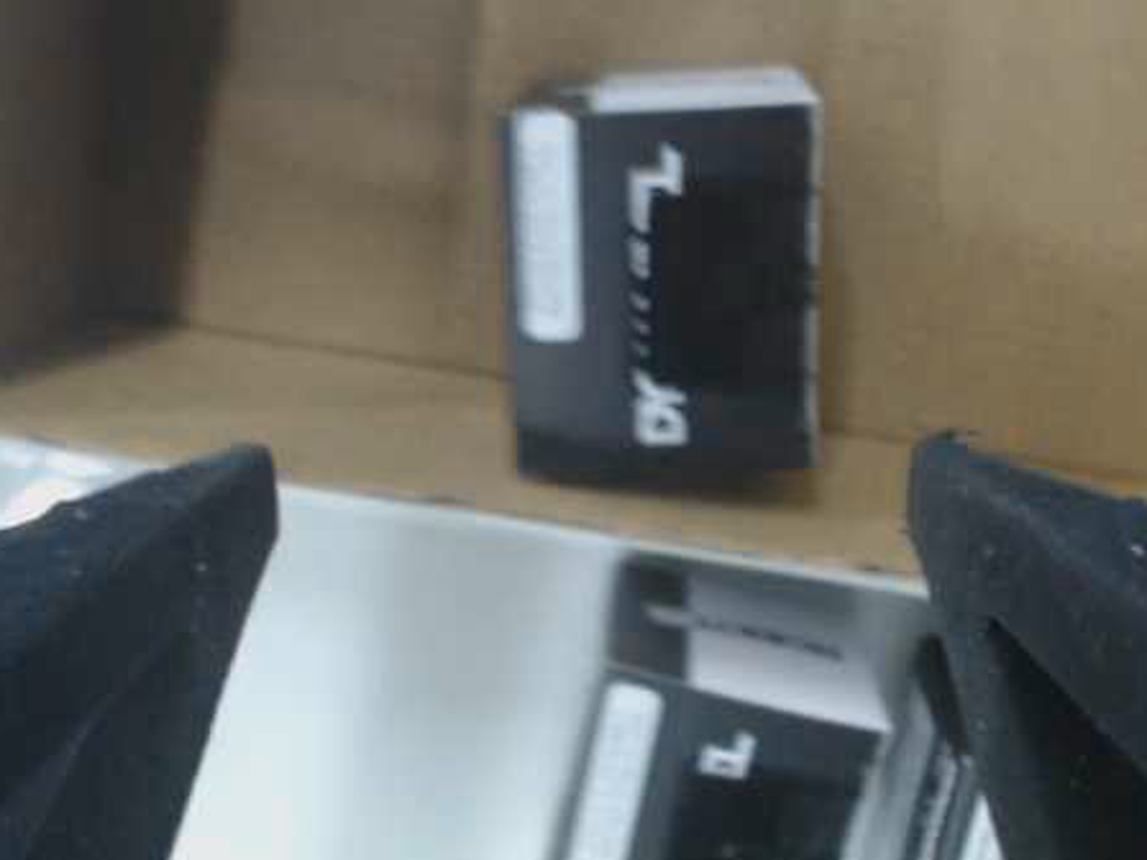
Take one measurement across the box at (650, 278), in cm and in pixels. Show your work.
Real size ~ 4.6 cm
Edge pixels: (508, 278), (818, 278)
Apparent size = 818 - 508 = 310 px
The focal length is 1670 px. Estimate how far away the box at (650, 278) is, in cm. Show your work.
Depth = focal length * real size / apparent size = 1670 * 4.6 / 310 = 24.8 cm
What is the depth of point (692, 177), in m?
0.244
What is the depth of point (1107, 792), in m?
0.124
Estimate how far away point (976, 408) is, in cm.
30.3
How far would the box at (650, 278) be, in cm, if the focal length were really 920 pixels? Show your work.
Depth = focal length * real size / apparent size = 920 * 4.6 / 310 = 13.7 cm
